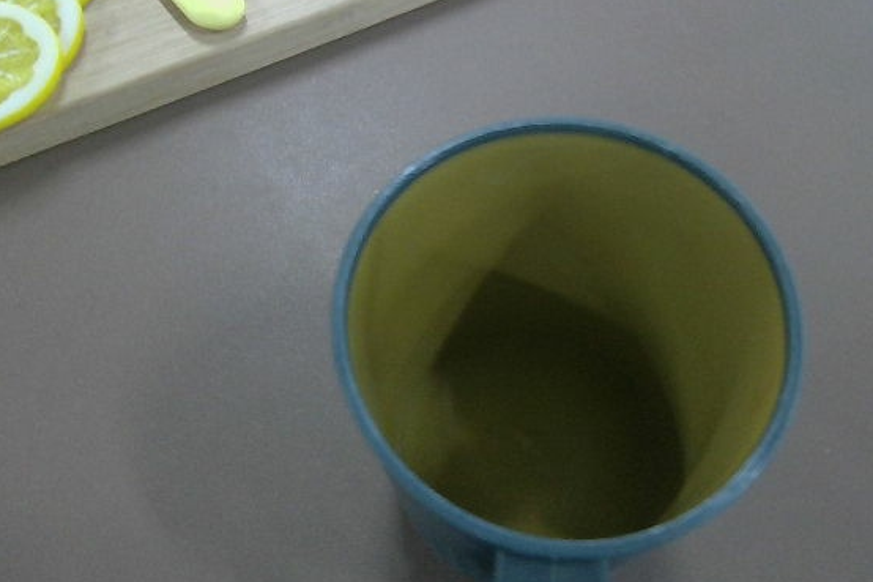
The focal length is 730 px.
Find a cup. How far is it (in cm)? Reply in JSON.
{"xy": [566, 314], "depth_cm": 20.6}
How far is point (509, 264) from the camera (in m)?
0.188
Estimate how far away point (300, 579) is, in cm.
19.5
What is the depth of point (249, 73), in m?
0.289
